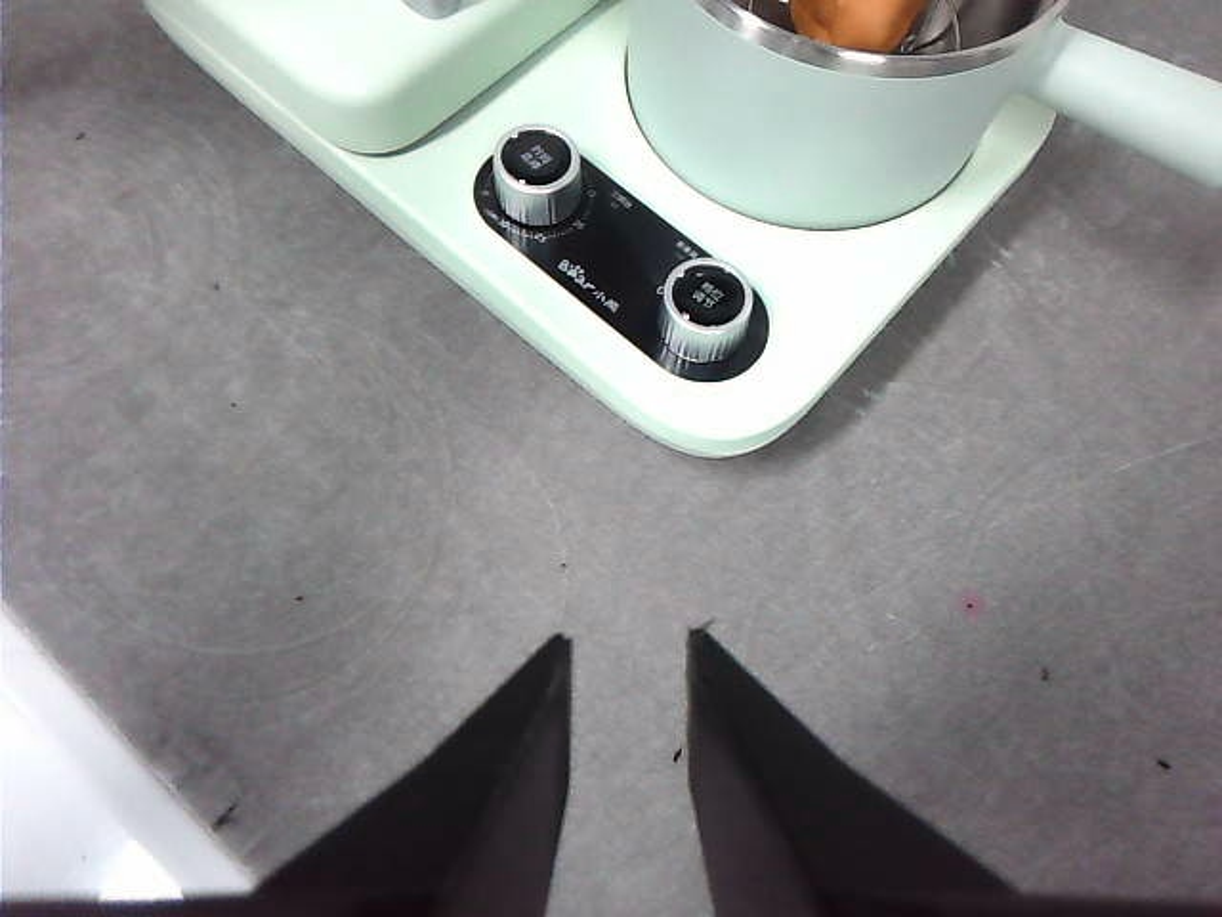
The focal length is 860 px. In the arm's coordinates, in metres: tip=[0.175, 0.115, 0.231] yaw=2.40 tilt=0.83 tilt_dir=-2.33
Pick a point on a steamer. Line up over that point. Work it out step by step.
Steamer: at (823, 125)
Spot straight below the gripper: (612, 797)
Error right in the image ≈ 0.066 m
Error up in the image ≈ 0.204 m
Image right, in the arm's axes = (cos(yaw), sin(yaw)) = (cos(2.40), sin(2.40)) = (-0.737, 0.675)
Image up, in the arm's axes = (-sin(yaw), cos(yaw)) = (-0.675, -0.737)
Move = error right · image right + error up · image up = 0.066 · (-0.737, 0.675) + 0.204 · (-0.675, -0.737) = (-0.186, -0.106) m
Goal = tip + move = (0.175, 0.115) + (-0.186, -0.106) = (-0.011, 0.009) m
Length of the move = √((-0.186)² + (-0.106)²) = 0.214 m
Lined up before moving (within 0.02 m)? 0.214 ≥ 0.02, so no
